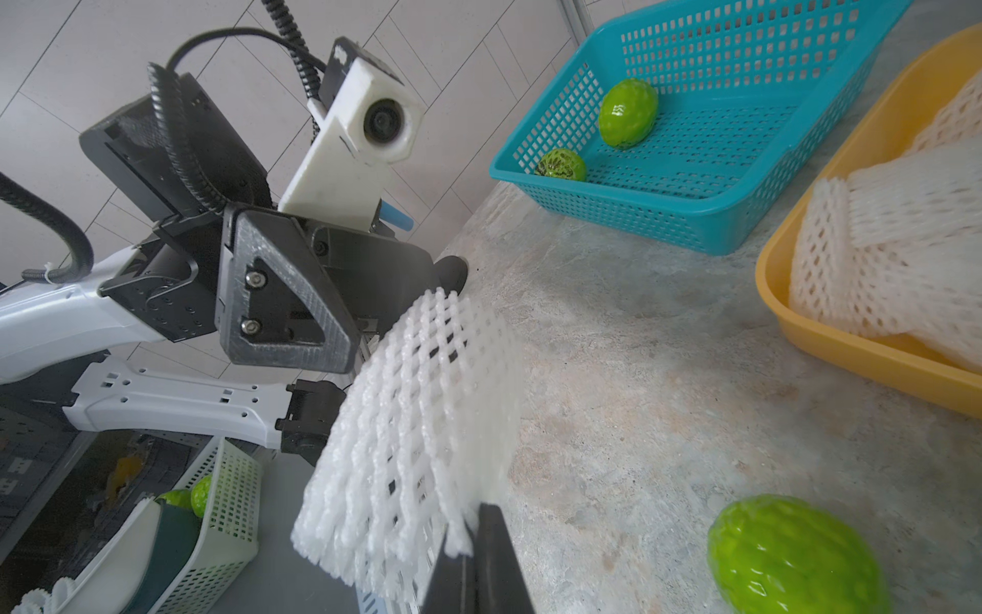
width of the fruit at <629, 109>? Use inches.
2.8 in.

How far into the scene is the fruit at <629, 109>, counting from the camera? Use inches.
17.5 in.

